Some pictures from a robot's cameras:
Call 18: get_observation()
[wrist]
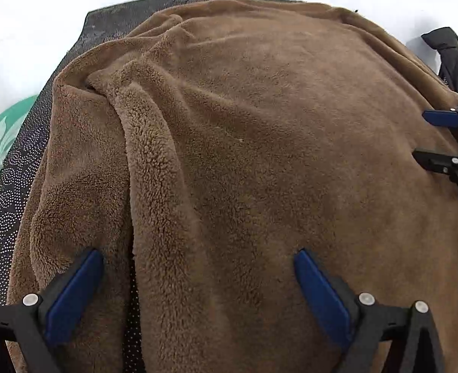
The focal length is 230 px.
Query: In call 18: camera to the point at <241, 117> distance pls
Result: Approx. 14.4 centimeters.
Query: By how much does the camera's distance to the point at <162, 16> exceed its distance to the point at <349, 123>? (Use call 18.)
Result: Approx. 6.8 centimeters.
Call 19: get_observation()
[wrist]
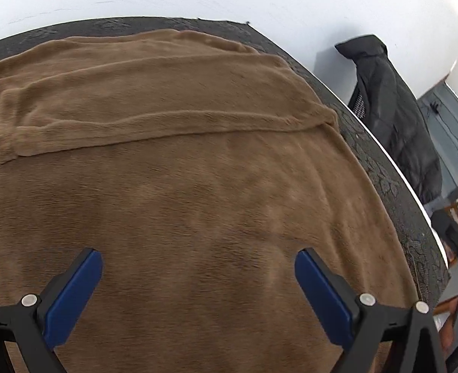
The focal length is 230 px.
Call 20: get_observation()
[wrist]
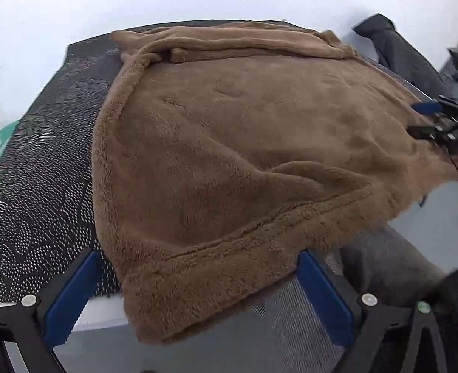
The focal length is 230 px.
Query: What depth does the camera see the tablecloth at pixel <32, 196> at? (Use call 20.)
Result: Approx. 14.4 centimeters.
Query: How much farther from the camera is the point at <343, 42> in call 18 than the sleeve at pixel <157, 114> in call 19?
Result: 4.4 centimeters.
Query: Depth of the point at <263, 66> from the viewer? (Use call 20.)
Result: Approx. 27.5 centimeters.
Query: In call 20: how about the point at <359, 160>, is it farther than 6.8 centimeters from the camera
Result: Yes.
